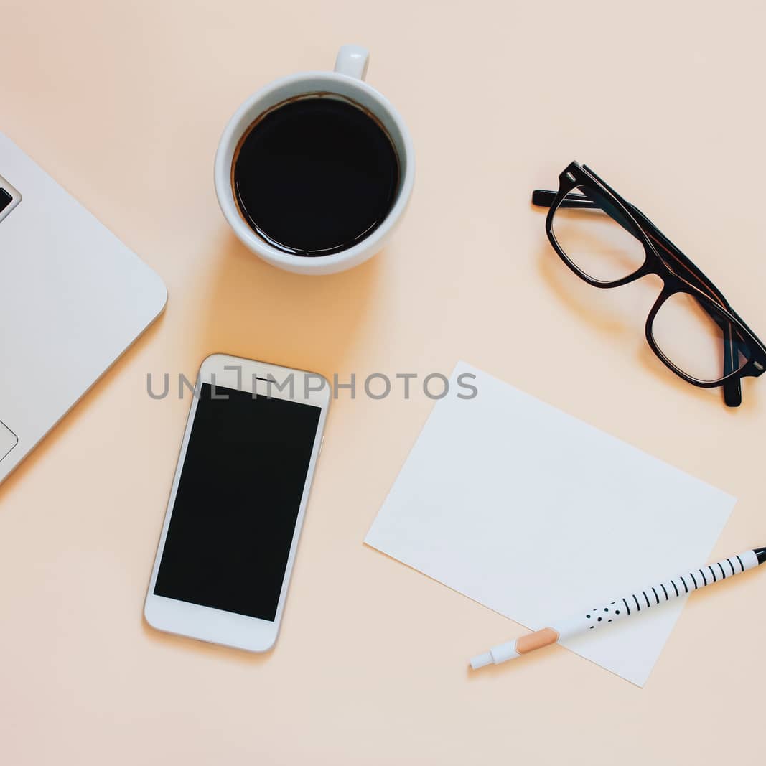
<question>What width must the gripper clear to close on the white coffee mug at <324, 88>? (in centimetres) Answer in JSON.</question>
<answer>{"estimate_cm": 8.4}</answer>
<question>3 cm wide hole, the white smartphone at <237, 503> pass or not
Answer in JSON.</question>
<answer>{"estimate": false}</answer>
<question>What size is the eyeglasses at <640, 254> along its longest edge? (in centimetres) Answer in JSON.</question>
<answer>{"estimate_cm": 14.1}</answer>
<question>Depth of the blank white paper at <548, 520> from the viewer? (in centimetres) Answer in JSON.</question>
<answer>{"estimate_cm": 42.3}</answer>
